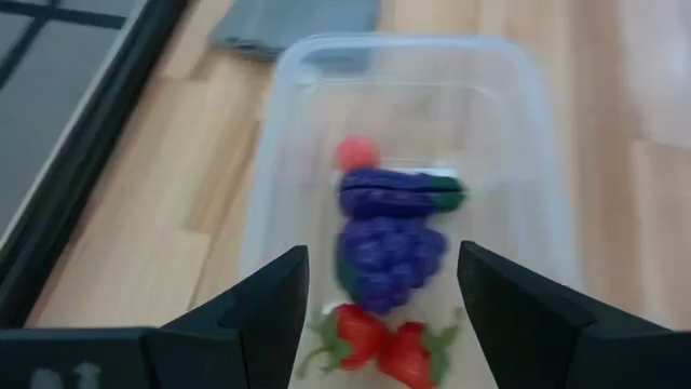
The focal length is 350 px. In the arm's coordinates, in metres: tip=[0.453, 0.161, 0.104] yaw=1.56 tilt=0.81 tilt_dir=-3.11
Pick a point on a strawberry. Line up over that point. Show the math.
Strawberry: pixel (353, 334)
Spot straight below the gripper: (378, 294)
Gap right in the picture ~ -0.013 m
Gap up in the picture ~ -0.016 m
Picture right, in the arm's axes = (cos(yaw), sin(yaw)) = (cos(1.56), sin(1.56)) = (0.011, 1.000)
Picture up, in the arm's axes = (-sin(yaw), cos(yaw)) = (-1.000, 0.011)
Move = gap right * picture right + gap up * picture up = -0.013 * (0.011, 1.000) + (-0.016) * (-1.000, 0.011) = (0.016, -0.013) m
Goal = tip + move = (0.453, 0.161) + (0.016, -0.013) = (0.469, 0.148) m
Distance to move = sqrt(0.016**2 + (-0.013)**2) = 0.021 m
Already lined up (within 0.02 m)? 0.021 >= 0.02, so no
